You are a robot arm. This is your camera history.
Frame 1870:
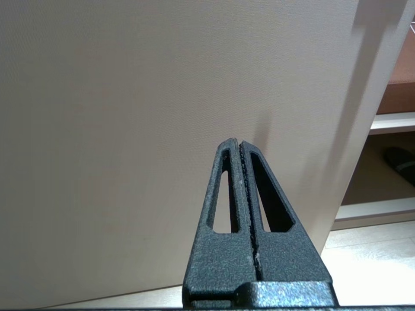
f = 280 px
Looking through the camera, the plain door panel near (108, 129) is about 0.472 meters away.
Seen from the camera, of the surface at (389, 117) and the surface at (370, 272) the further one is the surface at (370, 272).
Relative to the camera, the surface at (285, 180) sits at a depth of 0.611 meters.
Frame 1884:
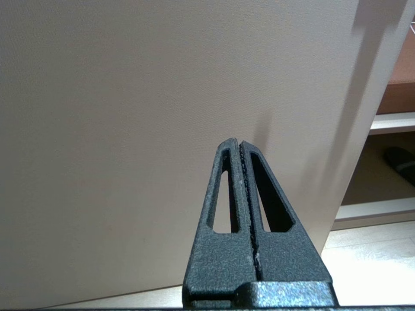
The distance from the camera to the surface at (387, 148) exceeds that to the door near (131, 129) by 0.650 meters.
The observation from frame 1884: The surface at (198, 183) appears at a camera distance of 0.579 meters.
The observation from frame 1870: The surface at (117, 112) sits 0.457 meters from the camera.
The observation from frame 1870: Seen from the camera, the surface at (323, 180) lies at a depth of 0.633 meters.
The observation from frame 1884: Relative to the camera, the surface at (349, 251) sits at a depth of 0.887 meters.
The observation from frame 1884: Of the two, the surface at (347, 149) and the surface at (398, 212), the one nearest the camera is the surface at (347, 149).
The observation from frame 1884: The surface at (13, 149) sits 0.473 meters from the camera.
